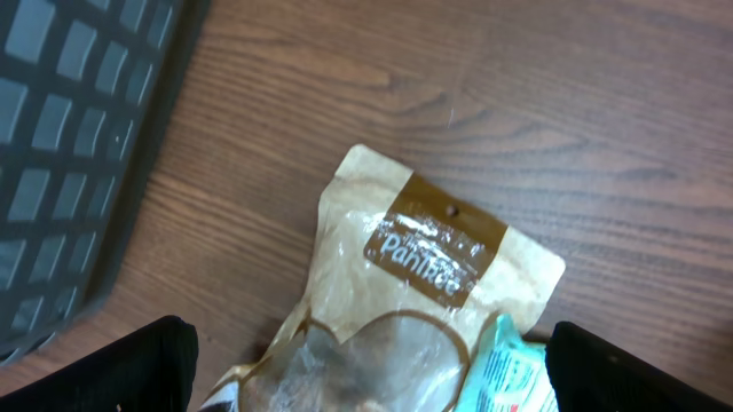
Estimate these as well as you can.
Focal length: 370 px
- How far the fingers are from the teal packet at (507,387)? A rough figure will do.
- Measured from the fingertips, the teal packet at (507,387) is 0.15 m away.
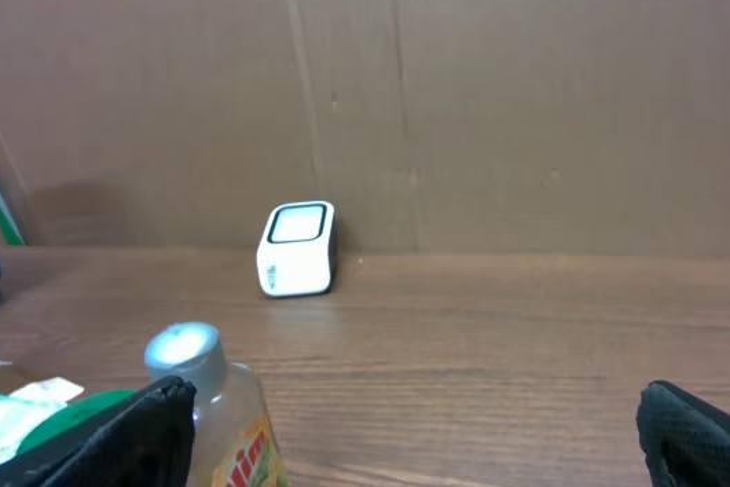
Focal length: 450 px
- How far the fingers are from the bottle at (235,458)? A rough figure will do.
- Measured from the fingertips, the bottle at (235,458) is 0.16 m away.
